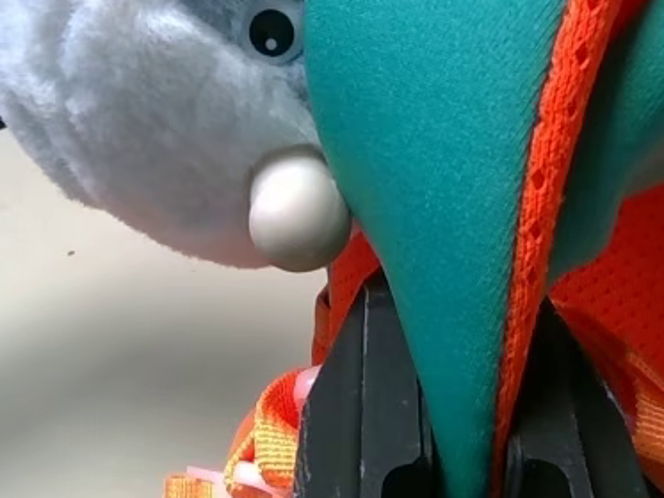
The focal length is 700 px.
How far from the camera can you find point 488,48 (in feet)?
0.213

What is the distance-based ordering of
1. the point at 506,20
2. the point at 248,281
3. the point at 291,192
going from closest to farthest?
the point at 506,20, the point at 291,192, the point at 248,281

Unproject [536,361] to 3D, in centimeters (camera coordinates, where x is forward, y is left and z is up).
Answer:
(8.9, -2.6, -1.5)

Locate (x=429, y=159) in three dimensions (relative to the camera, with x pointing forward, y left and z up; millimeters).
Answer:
(73, -10, 9)

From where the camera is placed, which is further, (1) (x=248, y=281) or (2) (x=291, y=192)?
(1) (x=248, y=281)

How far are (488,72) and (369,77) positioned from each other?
0.015 meters

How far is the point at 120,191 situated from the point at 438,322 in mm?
67

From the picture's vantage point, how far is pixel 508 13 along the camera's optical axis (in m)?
0.063

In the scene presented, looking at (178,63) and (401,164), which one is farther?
(178,63)

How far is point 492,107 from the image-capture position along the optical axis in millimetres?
66

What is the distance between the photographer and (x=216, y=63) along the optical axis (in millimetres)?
111

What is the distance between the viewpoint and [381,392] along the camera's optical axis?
85mm

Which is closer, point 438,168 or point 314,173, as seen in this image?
point 438,168

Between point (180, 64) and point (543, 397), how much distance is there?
0.238ft

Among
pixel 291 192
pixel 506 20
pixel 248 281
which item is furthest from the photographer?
pixel 248 281

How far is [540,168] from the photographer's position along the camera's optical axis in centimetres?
6.5

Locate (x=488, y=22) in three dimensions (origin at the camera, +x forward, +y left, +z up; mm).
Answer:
(65, -15, 21)

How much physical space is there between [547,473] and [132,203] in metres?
0.083

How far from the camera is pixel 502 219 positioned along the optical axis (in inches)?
2.69

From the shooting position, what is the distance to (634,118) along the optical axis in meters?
0.065

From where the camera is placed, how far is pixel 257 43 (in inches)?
4.45

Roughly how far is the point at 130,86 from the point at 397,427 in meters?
0.067

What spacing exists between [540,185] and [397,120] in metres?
0.017
